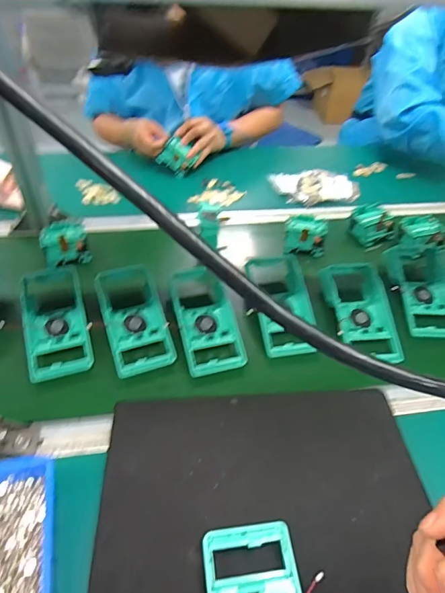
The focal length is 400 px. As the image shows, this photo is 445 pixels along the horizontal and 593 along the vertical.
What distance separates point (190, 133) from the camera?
916 millimetres

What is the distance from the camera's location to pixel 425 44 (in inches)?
37.12

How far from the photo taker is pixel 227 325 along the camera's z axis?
600 mm

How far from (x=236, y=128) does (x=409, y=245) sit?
52.4 cm

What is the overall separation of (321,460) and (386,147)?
877 millimetres

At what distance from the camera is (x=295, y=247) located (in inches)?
30.13

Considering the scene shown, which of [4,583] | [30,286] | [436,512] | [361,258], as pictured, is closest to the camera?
[436,512]

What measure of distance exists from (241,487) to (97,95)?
101.1cm

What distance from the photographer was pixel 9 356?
1.884 ft

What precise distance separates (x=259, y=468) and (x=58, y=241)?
49.6cm

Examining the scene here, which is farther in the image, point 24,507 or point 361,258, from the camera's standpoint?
point 361,258

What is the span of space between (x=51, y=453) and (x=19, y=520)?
0.257 ft

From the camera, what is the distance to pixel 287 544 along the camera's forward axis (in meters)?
0.379

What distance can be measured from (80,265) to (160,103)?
19.30 inches

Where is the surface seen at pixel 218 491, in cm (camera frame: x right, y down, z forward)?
(-0.5, 20.7, 42.6)

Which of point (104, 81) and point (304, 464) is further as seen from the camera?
point (104, 81)

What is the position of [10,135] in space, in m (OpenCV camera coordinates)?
(-0.338, -0.257, 0.642)

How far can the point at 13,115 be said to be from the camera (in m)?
0.627

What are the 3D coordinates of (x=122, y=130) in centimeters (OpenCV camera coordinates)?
(-24.8, -41.4, 100.3)

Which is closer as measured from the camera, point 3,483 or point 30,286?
point 3,483

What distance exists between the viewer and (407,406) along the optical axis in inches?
21.61

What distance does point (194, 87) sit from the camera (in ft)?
3.037

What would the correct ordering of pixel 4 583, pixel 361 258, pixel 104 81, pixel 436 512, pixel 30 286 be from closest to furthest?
pixel 436 512, pixel 4 583, pixel 30 286, pixel 361 258, pixel 104 81
